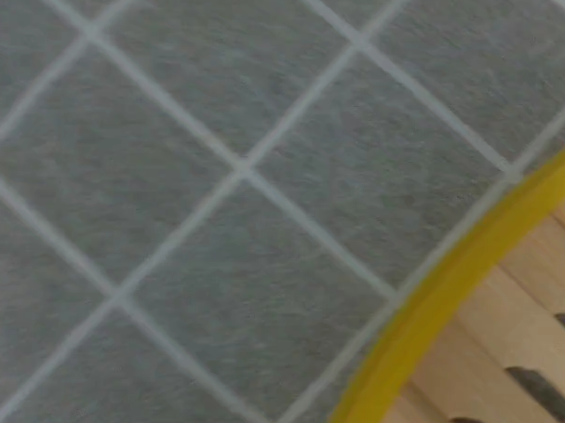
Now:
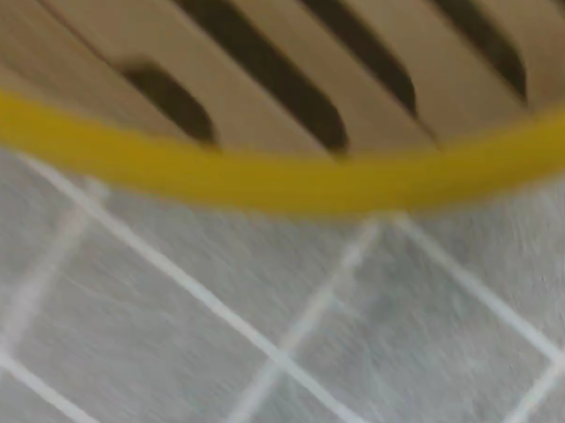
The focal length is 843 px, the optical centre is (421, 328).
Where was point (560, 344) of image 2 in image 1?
out of view
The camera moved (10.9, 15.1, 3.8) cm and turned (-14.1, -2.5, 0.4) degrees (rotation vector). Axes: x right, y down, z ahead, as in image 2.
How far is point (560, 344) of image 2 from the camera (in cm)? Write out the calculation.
In image 1: out of view, so can't triangulate
Estimated depth ≈ 18.6 cm
